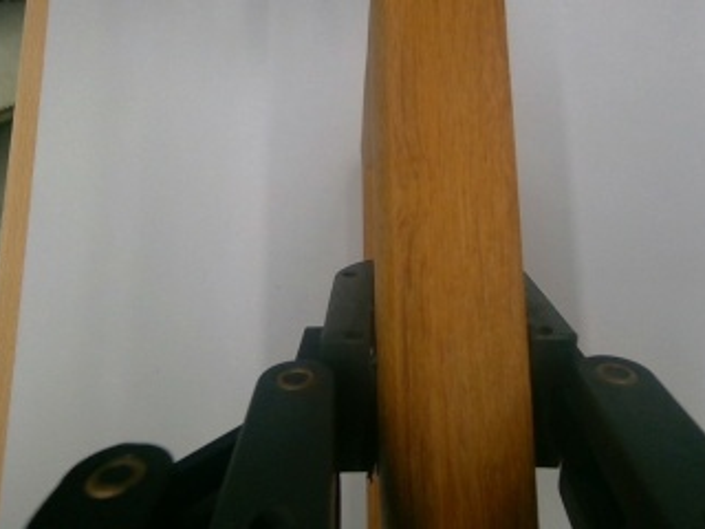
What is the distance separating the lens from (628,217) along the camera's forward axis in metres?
0.183

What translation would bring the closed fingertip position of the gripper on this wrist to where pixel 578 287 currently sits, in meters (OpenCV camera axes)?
(0.072, 0.003, 0.071)

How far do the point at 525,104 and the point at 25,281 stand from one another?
0.737ft

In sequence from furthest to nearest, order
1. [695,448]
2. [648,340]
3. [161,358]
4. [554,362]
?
1. [161,358]
2. [648,340]
3. [554,362]
4. [695,448]

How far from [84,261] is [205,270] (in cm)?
5.4

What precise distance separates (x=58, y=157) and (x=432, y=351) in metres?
0.213

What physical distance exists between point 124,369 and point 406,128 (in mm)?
174

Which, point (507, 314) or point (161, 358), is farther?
point (161, 358)

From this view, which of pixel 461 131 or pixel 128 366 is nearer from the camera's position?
pixel 461 131

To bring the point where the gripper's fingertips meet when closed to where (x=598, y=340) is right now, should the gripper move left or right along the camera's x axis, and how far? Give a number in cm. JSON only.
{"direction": "right", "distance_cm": 7.9}

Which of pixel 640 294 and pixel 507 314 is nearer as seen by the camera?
pixel 507 314

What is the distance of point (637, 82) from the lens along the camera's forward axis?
0.189 m

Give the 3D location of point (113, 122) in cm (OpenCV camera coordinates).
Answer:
(-10.5, -6.3, 21.7)

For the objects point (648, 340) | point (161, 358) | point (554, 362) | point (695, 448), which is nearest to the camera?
point (695, 448)

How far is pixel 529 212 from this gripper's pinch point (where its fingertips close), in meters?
0.099

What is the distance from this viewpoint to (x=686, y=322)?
0.576 ft

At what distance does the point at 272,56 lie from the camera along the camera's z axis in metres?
0.212

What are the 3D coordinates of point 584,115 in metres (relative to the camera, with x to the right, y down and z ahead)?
(0.096, -0.061, 0.191)

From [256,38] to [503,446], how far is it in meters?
0.203

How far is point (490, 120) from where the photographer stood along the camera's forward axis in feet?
0.250

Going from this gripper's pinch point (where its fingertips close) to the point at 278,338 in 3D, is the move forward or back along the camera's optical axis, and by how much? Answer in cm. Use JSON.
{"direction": "forward", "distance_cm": 8.4}

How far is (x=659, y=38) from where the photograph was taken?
19.0cm

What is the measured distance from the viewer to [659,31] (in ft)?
0.625

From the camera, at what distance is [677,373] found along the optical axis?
174mm

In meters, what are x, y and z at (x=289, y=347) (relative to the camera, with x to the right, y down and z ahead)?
(-0.025, 0.033, 0.195)

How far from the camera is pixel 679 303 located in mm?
177

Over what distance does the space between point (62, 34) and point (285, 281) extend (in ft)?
0.510
